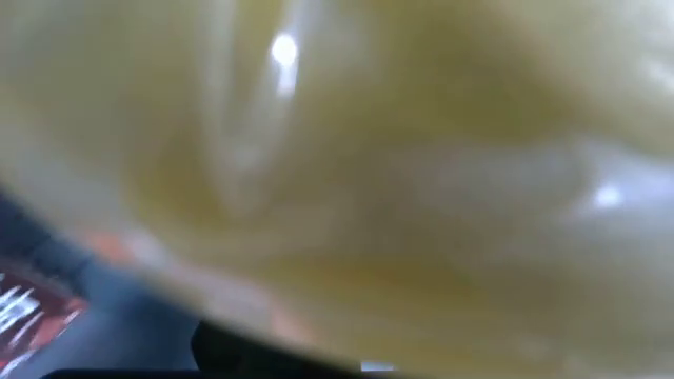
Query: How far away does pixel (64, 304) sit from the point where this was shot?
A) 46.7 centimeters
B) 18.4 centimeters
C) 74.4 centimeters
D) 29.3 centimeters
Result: D)
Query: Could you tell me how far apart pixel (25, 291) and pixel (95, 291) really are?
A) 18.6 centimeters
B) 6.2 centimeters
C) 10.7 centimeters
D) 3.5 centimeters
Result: B)
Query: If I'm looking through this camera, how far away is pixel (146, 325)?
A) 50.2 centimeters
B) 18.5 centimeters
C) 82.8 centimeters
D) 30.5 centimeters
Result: D)
